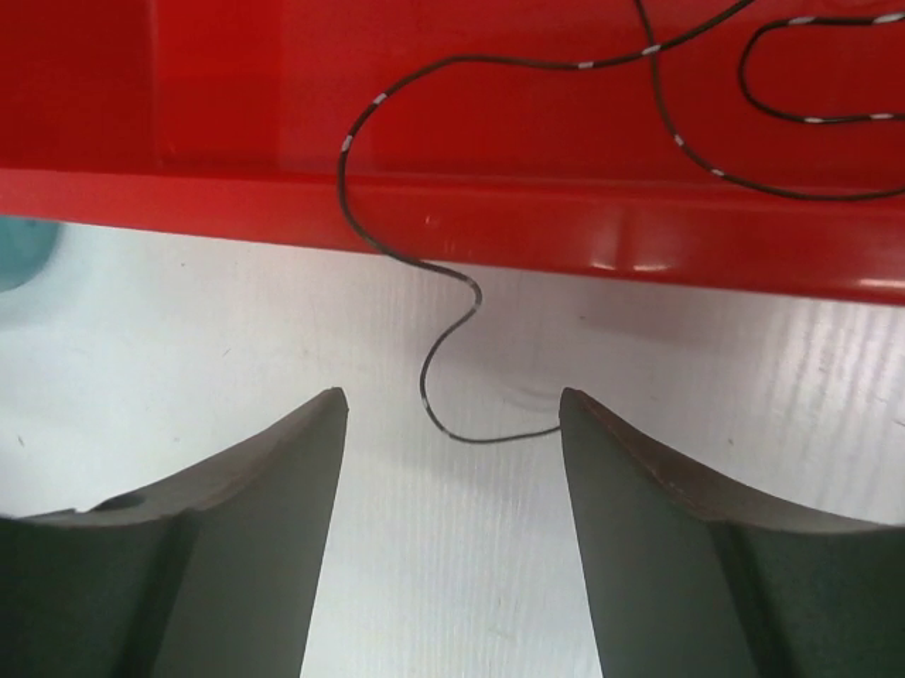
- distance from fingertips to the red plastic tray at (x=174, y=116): 17.0 cm
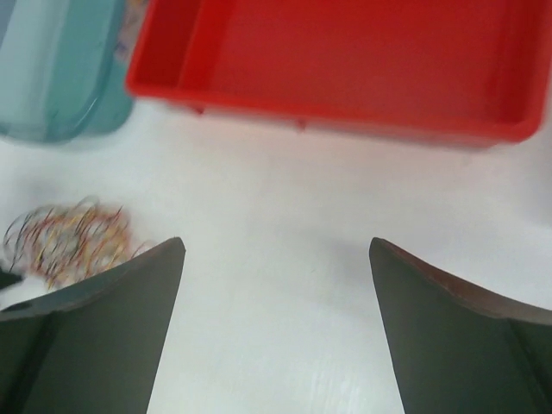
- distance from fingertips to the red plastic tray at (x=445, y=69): 34.3 cm
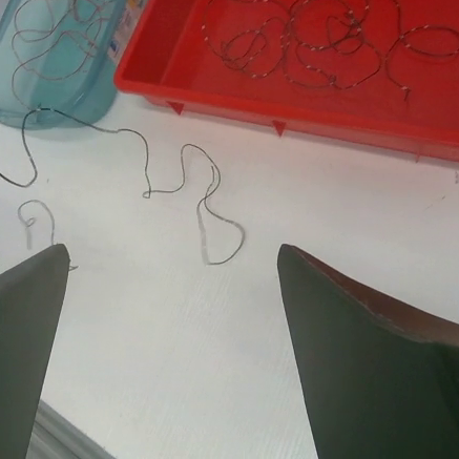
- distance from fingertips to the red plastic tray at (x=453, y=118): 40.0 cm
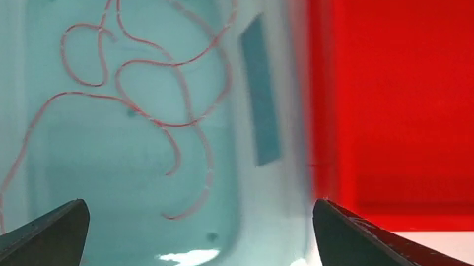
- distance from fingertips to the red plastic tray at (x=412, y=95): 34.4 cm
